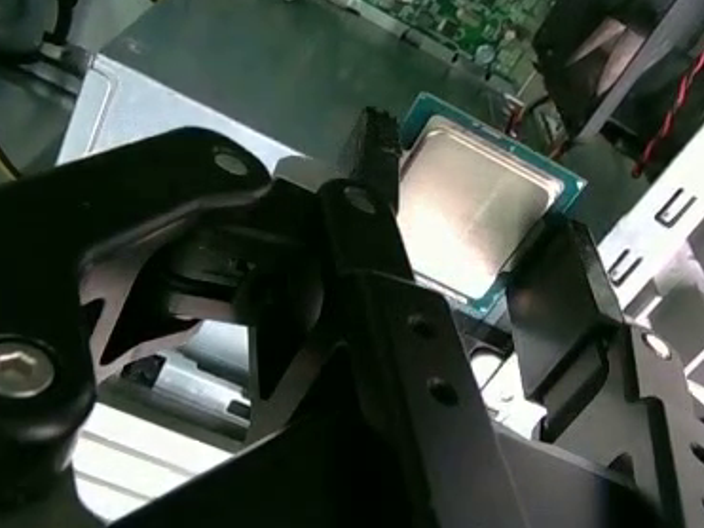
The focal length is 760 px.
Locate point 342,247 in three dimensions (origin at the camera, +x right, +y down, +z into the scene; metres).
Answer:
(-0.001, -0.002, 0.101)

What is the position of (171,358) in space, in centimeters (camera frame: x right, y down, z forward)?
(-5.5, 2.9, 23.7)

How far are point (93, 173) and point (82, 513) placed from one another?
0.043 meters

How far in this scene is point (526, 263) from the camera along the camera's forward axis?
156 millimetres

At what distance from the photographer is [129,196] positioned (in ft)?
0.313

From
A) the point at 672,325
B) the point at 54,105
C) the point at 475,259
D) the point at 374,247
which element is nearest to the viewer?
the point at 374,247

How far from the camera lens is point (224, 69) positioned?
0.222m

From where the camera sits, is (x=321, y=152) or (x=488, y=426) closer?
(x=488, y=426)

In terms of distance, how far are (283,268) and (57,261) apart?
0.121 feet

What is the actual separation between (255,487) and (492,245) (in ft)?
0.313

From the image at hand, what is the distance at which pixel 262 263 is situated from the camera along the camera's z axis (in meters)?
0.110

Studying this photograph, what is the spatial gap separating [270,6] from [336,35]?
0.028m

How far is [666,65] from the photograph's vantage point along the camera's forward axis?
18.0 cm

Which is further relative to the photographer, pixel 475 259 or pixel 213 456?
pixel 213 456

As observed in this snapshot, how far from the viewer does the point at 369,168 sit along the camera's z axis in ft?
0.431

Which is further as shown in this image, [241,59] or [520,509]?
[241,59]

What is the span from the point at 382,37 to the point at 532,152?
0.193 m

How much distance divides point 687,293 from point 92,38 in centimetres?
32.6

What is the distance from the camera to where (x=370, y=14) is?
0.326 meters

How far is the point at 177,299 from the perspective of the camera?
108mm

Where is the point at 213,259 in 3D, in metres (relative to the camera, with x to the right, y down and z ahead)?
(-0.019, -0.001, 0.108)

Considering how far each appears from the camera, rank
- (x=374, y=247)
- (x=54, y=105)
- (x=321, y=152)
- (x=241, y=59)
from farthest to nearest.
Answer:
1. (x=54, y=105)
2. (x=241, y=59)
3. (x=321, y=152)
4. (x=374, y=247)

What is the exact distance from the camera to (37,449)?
0.214 feet
